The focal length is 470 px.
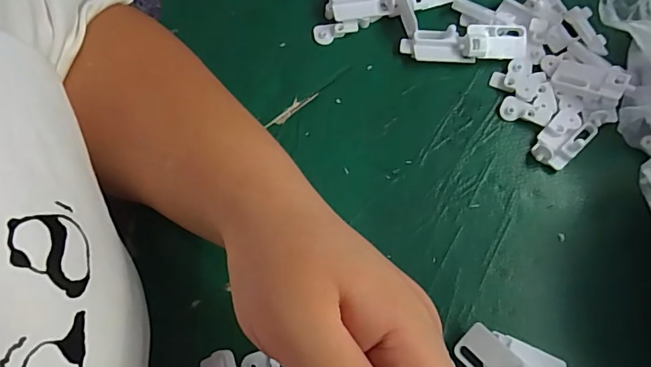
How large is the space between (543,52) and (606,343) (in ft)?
0.692

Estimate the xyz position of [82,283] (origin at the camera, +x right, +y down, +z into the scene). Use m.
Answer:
(-0.096, 0.040, 0.184)

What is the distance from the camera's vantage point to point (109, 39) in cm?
27.1

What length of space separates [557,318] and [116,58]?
308mm

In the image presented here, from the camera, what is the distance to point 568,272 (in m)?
0.306

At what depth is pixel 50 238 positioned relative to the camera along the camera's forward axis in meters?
0.176

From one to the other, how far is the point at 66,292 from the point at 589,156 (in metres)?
0.330

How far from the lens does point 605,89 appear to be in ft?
1.065

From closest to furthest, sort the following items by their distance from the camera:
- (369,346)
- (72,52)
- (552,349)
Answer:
1. (369,346)
2. (72,52)
3. (552,349)

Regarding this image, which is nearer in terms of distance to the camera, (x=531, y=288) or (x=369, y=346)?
(x=369, y=346)

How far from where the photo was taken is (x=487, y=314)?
29.2 centimetres

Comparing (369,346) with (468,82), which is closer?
(369,346)

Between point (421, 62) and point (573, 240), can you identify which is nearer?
point (573, 240)

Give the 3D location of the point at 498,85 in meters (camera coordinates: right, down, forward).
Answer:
(0.129, -0.073, 0.348)

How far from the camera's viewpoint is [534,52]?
0.355 metres

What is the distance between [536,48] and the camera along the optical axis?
1.169ft

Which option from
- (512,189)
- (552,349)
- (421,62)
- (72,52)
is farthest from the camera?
(421,62)

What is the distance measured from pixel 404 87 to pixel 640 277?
21.0cm

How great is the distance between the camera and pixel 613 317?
0.303 m

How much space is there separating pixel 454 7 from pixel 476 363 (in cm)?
26.0

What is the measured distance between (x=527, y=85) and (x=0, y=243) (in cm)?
33.0

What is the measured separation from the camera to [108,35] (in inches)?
10.74

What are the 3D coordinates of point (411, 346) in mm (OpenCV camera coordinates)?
(28, 54, 154)
